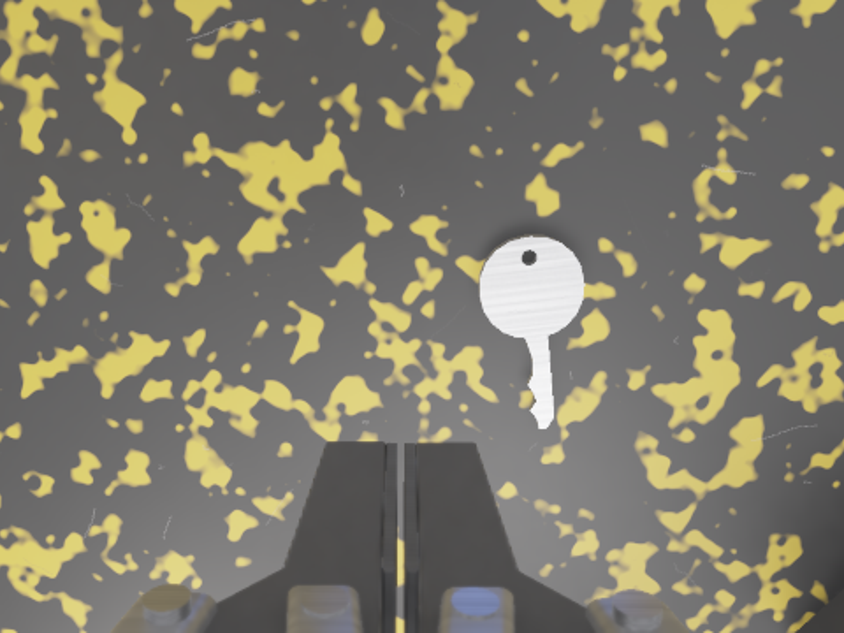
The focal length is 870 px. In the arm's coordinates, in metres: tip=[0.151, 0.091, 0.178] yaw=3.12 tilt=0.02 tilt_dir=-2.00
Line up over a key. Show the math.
Key: at (533, 303)
Going straight down, the gripper lands at: (397, 320)
Gap right in the picture: about 0.035 m
Gap up in the picture: about 0.005 m
Picture right, in the arm's axes = (cos(yaw), sin(yaw)) = (cos(3.12), sin(3.12)) = (-1.000, 0.022)
Picture up, in the arm's axes = (-sin(yaw), cos(yaw)) = (-0.022, -1.000)
Move = gap right * picture right + gap up * picture up = 0.035 * (-1.000, 0.022) + 0.005 * (-0.022, -1.000) = (-0.035, -0.004) m
New position = tip + move = (0.151, 0.091) + (-0.035, -0.004) = (0.116, 0.087) m
Distance to move = sqrt((-0.035)^2 + (-0.004)^2) = 0.035 m
Lined up to begin with (within 0.02 m)? 0.035 >= 0.02, so no
